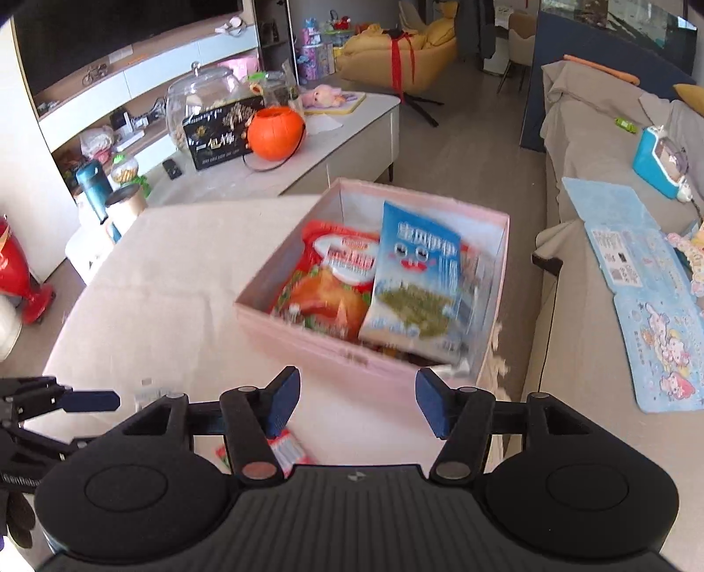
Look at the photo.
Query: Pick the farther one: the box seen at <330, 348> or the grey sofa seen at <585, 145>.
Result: the grey sofa
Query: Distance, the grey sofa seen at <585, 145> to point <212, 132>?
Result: around 115.6 cm
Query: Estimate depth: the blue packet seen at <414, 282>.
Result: around 28.2 cm
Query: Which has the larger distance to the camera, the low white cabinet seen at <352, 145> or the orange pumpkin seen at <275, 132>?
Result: the low white cabinet
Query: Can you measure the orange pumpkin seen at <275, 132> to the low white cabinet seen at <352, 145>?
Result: around 27.8 cm
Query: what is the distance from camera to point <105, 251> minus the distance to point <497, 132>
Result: around -121.4 cm
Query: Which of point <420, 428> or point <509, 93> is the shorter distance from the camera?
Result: point <420, 428>
